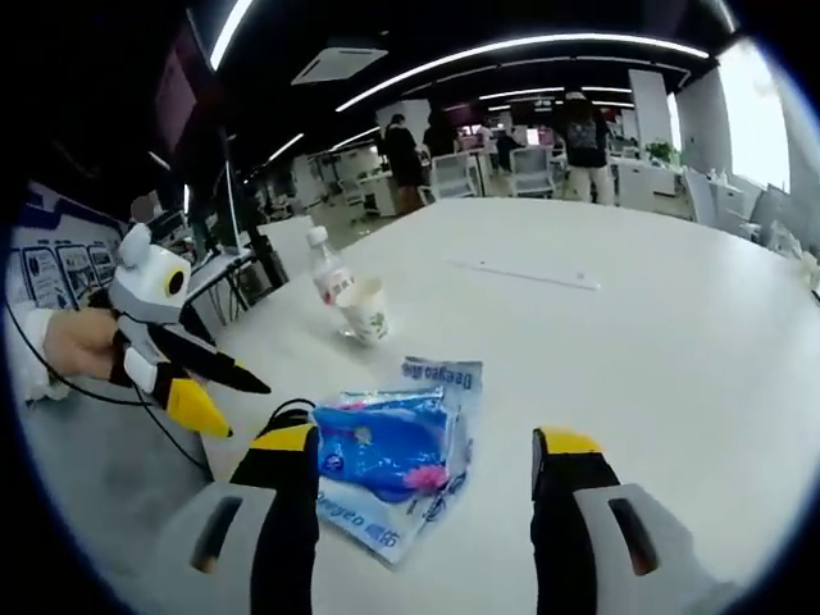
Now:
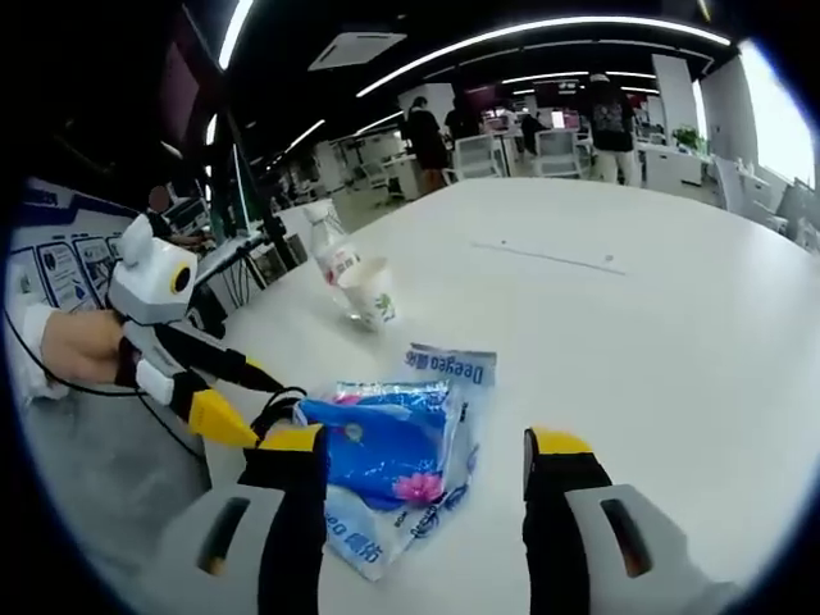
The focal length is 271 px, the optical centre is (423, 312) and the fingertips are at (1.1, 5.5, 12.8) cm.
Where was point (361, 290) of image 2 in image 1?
[358, 309]
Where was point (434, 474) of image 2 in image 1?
[439, 465]
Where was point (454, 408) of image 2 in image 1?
[451, 409]
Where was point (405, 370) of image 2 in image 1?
[402, 380]
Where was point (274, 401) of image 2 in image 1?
[280, 412]
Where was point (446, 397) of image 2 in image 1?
[442, 401]
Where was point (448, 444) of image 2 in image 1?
[449, 439]
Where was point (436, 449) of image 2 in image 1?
[438, 444]
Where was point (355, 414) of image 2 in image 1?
[364, 418]
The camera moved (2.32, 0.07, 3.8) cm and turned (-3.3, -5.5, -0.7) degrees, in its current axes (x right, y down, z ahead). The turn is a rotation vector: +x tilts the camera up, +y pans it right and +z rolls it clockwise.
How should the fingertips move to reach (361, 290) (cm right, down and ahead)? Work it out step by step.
In image 1: (358, 309)
Lens distortion: small
Corrected for the turn = (358, 309) rotated by (3.3, 5.5, 0.7) degrees = (385, 293)
Parallax in x = 385 - 361 = 24 px
Pixels from centre = 385 - 423 = -38 px
Depth = (focal length * move right - pixels from centre * move ahead) / parallax = (271 * 2.32 - (-38) * 3.8) / 24 = (628.72 - (-144.4)) / 24 = 773.12 / 24 = 32.2 cm
Right of the camera ≈ -7.5 cm
Down from the camera ≈ -2.7 cm
From the fingertips = (right, down, depth) - fingertips = (-7.5, -2.7, 32.2) - (1.1, 5.5, 12.8) = (-8.6, -8.2, 19.4) cm
Between the fingers? no
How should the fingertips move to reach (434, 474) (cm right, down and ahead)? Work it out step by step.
In image 1: (439, 465)
Lens distortion: large, but it has little effect on this depth
Corrected for the turn = (439, 465) rotated by (3.3, 5.5, 0.7) degrees = (463, 447)
Parallax in x = 463 - 434 = 29 px
Pixels from centre = 463 - 423 = 40 px
Depth = (focal length * move right - pixels from centre * move ahead) / parallax = (271 * 2.32 - 40 * 3.8) / 29 = (628.72 - 152) / 29 = 476.72 / 29 = 16.4 cm
Right of the camera ≈ 0.8 cm
Down from the camera ≈ 11.3 cm
From the fingertips = (right, down, depth) - fingertips = (0.8, 11.3, 16.4) - (1.1, 5.5, 12.8) = (-0.3, 5.8, 3.6) cm
Between the fingers? no
